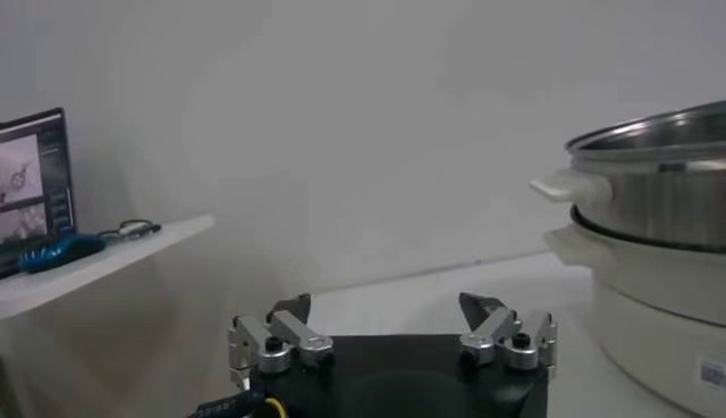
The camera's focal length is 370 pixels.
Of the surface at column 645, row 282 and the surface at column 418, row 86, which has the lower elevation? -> the surface at column 645, row 282
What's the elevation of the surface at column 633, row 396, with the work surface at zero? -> 0.000 m
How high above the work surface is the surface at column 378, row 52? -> 0.406 m
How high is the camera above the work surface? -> 0.272 m
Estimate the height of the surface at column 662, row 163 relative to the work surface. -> 0.211 m
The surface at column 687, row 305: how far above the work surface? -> 0.106 m
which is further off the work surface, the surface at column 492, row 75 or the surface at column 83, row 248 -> the surface at column 492, row 75
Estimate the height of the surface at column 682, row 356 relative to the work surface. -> 0.063 m
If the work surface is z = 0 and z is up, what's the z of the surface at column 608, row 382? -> 0.000 m
